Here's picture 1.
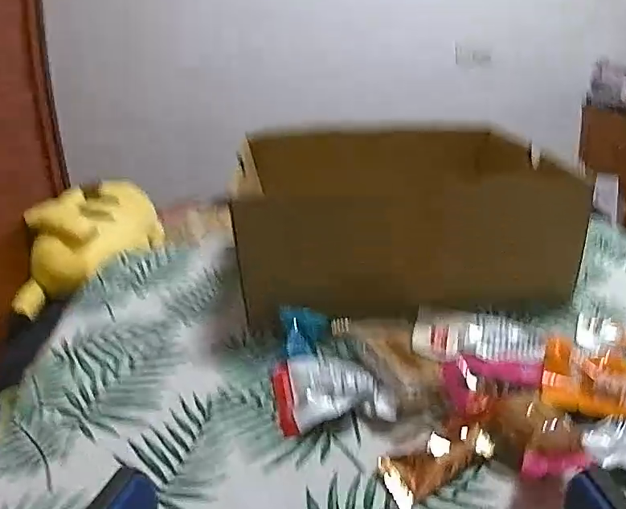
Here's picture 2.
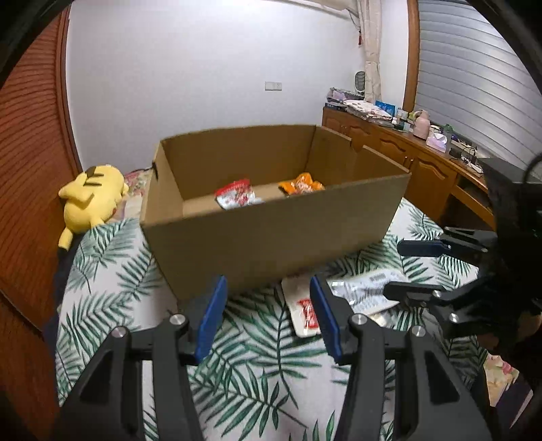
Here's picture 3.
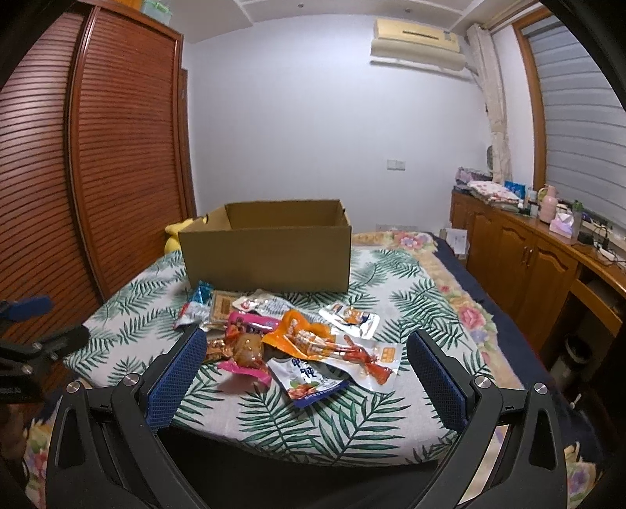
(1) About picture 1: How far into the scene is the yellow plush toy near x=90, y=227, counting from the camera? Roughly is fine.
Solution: ~998 millimetres.
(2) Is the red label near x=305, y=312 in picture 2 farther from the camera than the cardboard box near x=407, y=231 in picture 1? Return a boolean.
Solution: False
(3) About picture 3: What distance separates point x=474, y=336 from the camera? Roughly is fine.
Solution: ~604 millimetres.
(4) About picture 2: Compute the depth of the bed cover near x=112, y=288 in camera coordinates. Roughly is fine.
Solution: ~208 millimetres.
